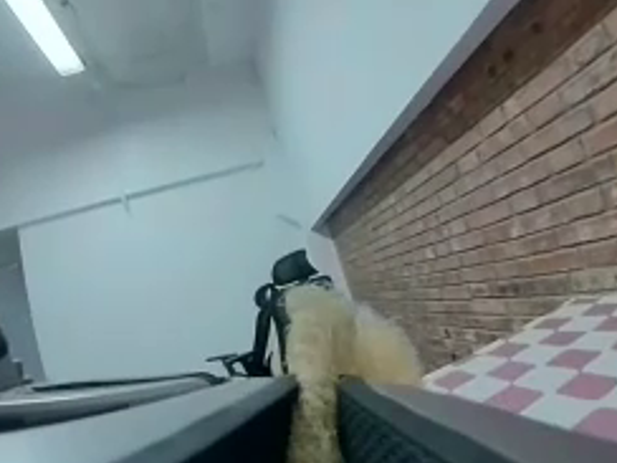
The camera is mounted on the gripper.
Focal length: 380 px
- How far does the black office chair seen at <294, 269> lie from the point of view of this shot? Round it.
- 225cm.
